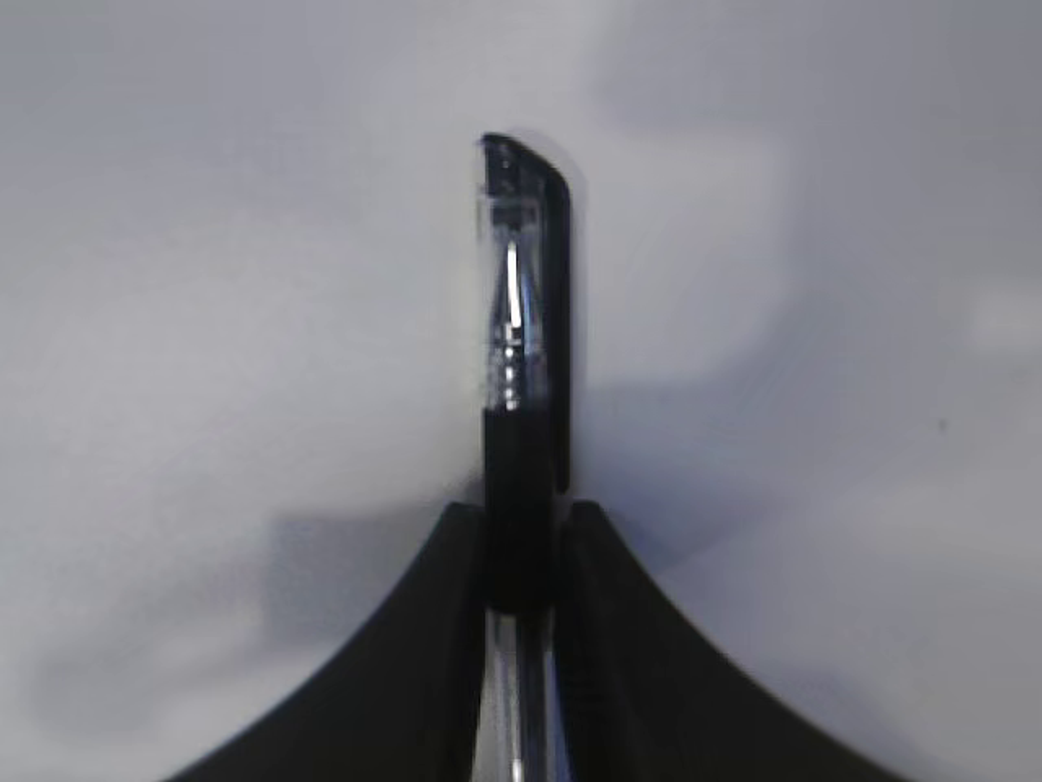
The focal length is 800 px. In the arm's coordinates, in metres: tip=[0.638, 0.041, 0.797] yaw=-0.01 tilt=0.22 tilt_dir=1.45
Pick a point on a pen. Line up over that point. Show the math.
Pen: pixel (525, 393)
Spot straight below the gripper: (516, 528)
Gap right in the picture ~ 0.001 m
Gap up in the picture ~ 0.022 m
Picture right, in the arm's axes = (cos(yaw), sin(yaw)) = (cos(-0.01), sin(-0.01)) = (1.000, -0.010)
Picture up, in the arm's axes = (-sin(yaw), cos(yaw)) = (0.010, 1.000)
Move = gap right * picture right + gap up * picture up = 0.001 * (1.000, -0.010) + 0.022 * (0.010, 1.000) = (0.001, 0.022) m
Goal = tip + move = (0.638, 0.041) + (0.001, 0.022) = (0.639, 0.063) m
Distance to move = sqrt(0.001**2 + 0.022**2) = 0.022 m
Already lined up (within 0.02 m)? 0.022 >= 0.02, so no
